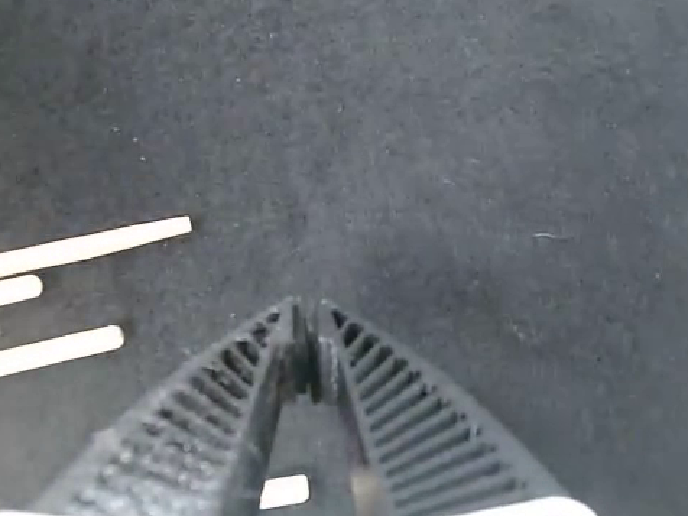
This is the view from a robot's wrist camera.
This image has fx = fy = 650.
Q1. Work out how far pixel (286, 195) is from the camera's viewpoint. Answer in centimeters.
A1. 17.2

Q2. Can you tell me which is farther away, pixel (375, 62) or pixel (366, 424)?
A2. pixel (375, 62)

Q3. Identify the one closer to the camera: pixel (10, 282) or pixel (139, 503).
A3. pixel (139, 503)

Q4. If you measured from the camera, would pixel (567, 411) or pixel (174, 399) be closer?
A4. pixel (174, 399)

